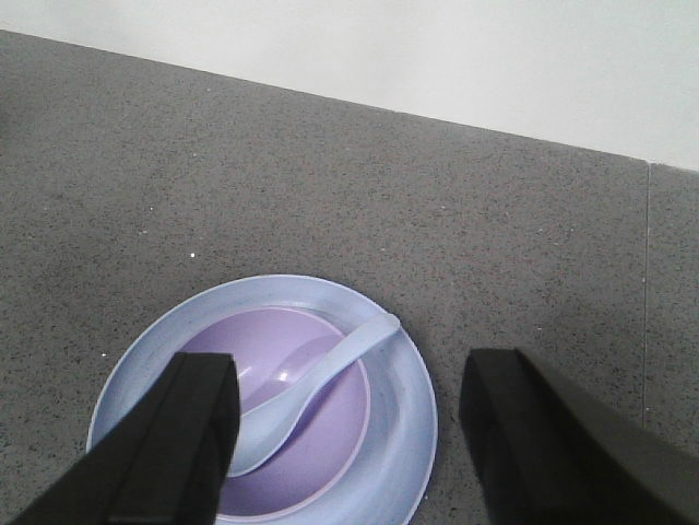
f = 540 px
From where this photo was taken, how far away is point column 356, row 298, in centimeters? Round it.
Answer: 42 cm
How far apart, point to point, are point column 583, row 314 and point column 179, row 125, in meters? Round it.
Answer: 0.47 m
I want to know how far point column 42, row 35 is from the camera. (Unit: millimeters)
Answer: 778 mm
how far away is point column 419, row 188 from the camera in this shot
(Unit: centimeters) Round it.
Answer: 55 cm
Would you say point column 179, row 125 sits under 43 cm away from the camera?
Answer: no
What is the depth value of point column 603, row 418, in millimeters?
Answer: 83 mm
